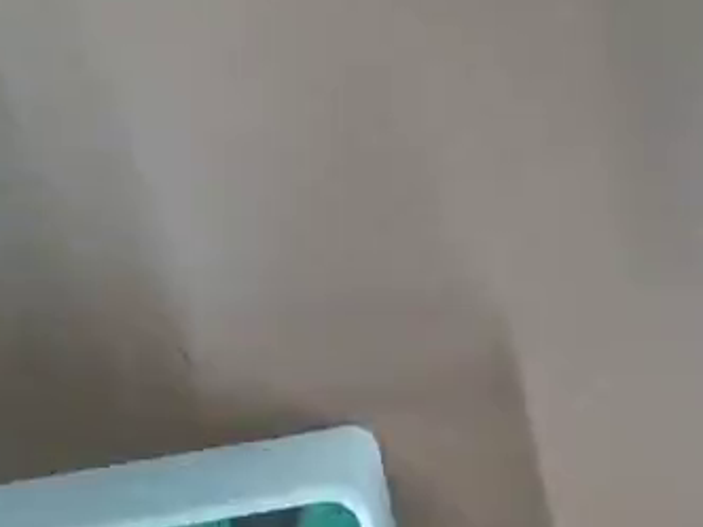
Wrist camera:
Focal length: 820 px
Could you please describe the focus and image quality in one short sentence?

The image is soft and rather blurry, with little fine detail.

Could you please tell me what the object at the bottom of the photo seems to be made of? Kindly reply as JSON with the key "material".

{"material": "plastic"}

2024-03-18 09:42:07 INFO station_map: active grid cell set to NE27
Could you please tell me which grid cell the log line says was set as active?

Grid cell NE27

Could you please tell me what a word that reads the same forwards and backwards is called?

A palindrome

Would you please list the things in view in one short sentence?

A pale object with a rounded corner and some green inside its edge is in front of a plain beige-brown surface.

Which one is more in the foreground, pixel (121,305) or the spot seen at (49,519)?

the spot seen at (49,519)

